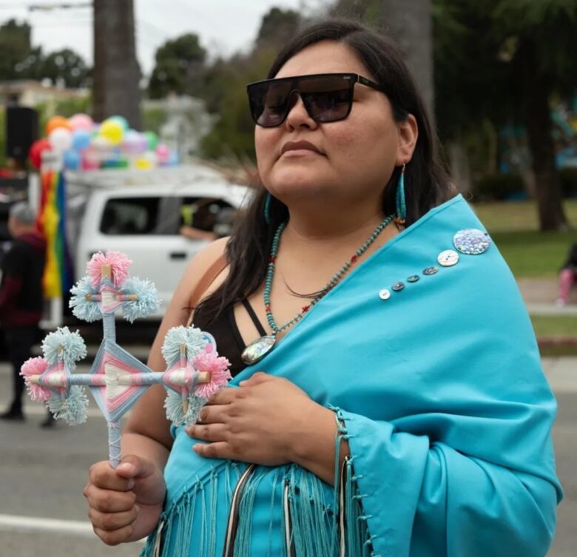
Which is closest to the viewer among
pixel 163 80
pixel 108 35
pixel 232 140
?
pixel 108 35

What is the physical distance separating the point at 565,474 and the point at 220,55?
168 ft

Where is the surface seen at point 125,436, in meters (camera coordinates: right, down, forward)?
(-0.34, 0.33, 2.00)

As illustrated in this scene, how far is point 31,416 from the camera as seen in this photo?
27.9 ft

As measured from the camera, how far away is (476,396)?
1632 millimetres

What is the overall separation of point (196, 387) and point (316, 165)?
1.68ft

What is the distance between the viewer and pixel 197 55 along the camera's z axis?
67.8 meters

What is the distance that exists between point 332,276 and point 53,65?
66126mm

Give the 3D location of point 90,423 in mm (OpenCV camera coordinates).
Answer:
(-1666, 1221, 8109)

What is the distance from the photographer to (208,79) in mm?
59281

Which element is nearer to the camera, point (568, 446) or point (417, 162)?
point (417, 162)

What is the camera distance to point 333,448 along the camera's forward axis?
1.65 m

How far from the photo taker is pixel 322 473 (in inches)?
65.7

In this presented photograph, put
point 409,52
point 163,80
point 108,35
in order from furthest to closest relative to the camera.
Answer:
point 163,80 > point 108,35 > point 409,52

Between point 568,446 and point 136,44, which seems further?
point 136,44

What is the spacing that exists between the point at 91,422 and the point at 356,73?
672 centimetres

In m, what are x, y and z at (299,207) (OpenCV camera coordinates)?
(0.02, -0.14, 1.88)

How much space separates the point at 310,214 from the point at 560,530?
381cm

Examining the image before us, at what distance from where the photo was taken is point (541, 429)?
1.66 metres

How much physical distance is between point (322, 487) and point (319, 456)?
0.20 ft

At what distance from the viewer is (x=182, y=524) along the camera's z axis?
5.85 ft

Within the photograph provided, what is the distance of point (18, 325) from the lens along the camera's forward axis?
8.41 meters

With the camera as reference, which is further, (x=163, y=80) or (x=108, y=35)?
(x=163, y=80)
